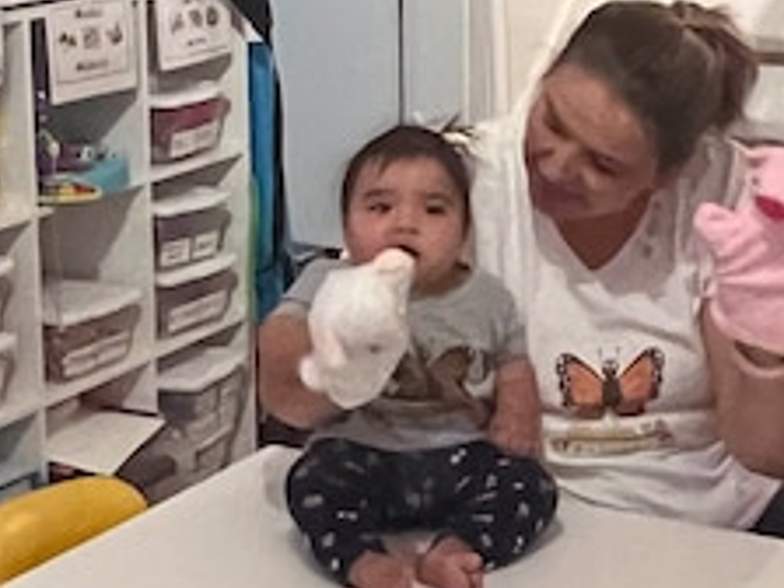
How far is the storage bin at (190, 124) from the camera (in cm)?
384.6
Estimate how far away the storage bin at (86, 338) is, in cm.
366.4
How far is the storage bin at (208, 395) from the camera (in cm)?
396.3
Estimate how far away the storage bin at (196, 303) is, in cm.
394.3
